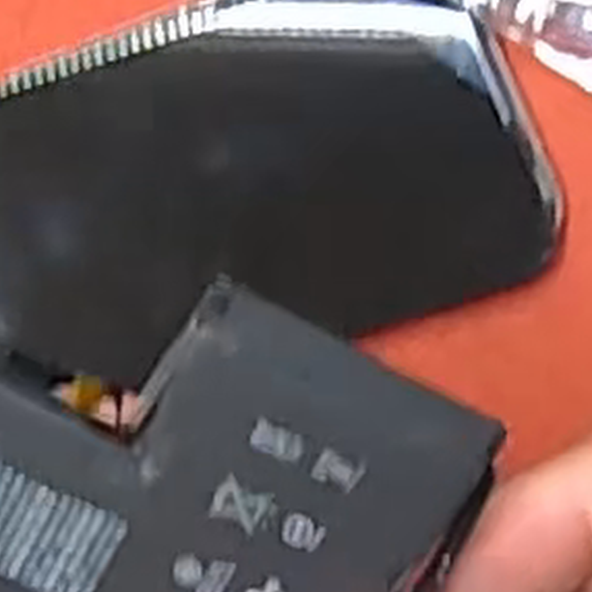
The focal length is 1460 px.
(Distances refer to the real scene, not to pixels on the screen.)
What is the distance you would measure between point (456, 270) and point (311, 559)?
119 millimetres

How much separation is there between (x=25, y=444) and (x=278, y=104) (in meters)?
0.127

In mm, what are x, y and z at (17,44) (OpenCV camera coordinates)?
(-62, -56, 322)

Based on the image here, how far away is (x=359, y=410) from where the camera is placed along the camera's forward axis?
19.1 centimetres

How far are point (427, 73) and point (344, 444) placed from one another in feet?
0.423

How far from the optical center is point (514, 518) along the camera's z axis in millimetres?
210

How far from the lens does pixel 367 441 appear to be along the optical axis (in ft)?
0.633

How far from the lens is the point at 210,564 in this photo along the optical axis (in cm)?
20.1

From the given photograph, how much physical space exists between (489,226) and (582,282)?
0.075 ft

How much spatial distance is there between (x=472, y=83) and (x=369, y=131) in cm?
2.3

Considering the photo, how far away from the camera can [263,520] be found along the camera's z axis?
197 millimetres

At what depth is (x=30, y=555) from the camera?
20.1 cm

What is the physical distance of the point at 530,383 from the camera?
31.0cm

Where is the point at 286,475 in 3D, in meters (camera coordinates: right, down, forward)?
(-0.001, 0.024, 0.195)

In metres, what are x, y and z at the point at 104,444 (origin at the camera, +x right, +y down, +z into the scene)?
(-0.026, 0.020, 0.194)

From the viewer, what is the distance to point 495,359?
31.0 centimetres

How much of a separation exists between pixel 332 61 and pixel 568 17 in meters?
0.048

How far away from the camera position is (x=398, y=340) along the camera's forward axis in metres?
0.308
